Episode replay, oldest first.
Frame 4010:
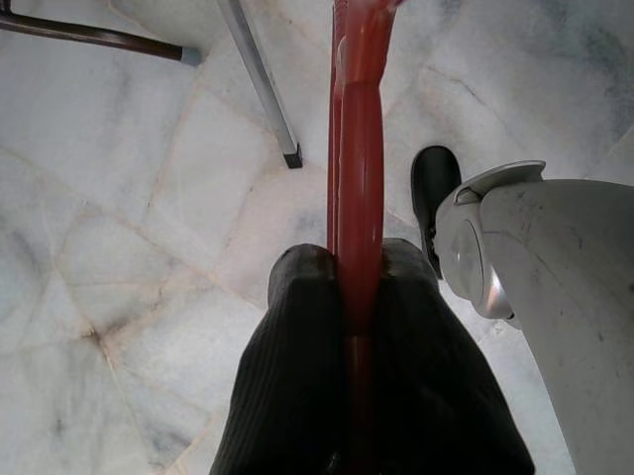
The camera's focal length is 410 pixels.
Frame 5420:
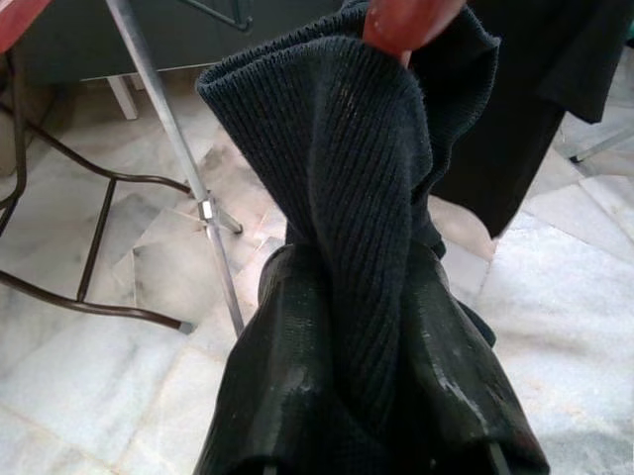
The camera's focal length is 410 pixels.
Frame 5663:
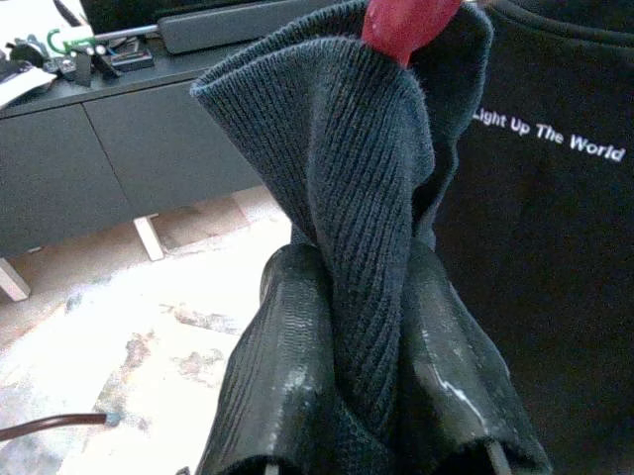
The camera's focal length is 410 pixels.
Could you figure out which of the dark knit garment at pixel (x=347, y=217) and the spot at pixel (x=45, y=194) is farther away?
The spot at pixel (x=45, y=194)
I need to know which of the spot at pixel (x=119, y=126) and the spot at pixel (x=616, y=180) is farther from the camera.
The spot at pixel (x=119, y=126)
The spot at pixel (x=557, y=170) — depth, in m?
0.289 m
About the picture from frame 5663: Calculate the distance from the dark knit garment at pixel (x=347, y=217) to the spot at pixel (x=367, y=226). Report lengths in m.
0.004 m
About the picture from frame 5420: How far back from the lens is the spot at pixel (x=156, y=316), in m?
0.847 m
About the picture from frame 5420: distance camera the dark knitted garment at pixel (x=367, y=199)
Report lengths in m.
0.062 m
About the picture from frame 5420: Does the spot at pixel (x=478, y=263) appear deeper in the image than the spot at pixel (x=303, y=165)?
Yes
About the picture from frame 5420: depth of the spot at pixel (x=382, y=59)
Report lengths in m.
0.062 m
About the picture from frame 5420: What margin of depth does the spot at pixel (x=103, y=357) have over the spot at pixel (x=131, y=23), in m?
0.379 m
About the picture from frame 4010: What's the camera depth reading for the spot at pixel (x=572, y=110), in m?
0.565 m
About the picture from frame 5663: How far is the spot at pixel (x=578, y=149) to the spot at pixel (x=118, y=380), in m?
1.019 m
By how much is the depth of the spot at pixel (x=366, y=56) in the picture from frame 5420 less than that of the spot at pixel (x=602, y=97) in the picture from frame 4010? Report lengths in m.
0.495 m
